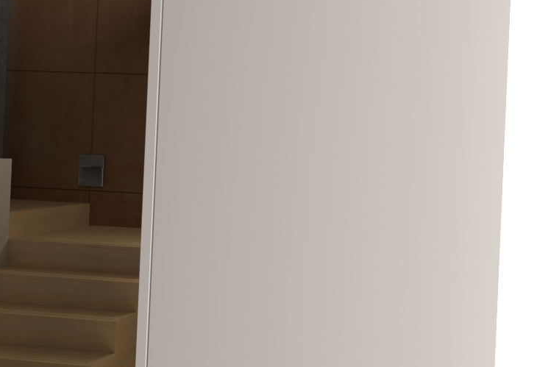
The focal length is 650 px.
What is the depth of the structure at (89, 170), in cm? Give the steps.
Opposite edges: (90, 154), (90, 186)
Real span ≈ 26.7 cm
Span in pixels = 186 - 154 = 32 px
Distance from the camera = focal length · real span / span in pixels = 650 · 26.7 / 32 = 542.3 cm
